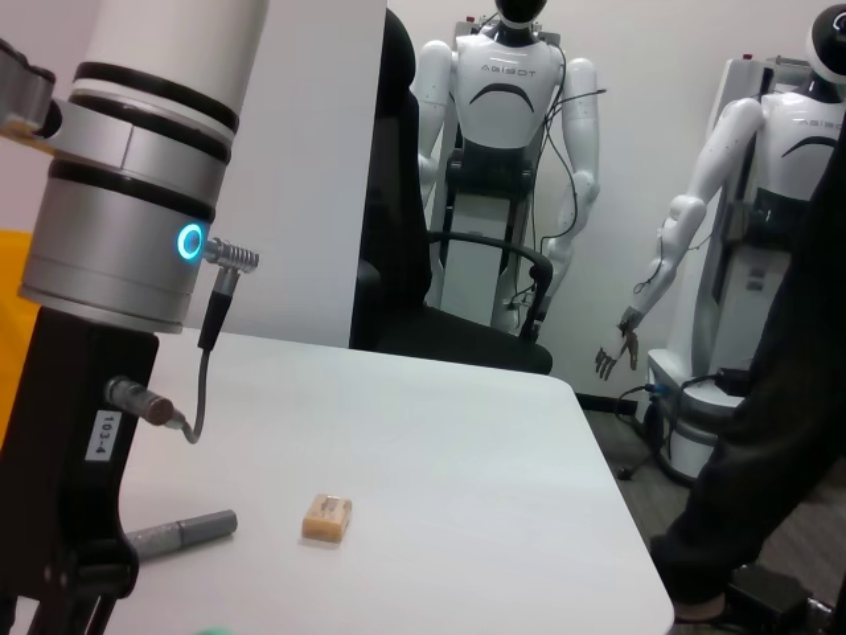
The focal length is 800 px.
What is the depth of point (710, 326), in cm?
262.3
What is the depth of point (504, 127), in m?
2.315
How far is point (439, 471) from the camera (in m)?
0.561
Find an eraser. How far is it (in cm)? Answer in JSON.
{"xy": [327, 516], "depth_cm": 45.6}
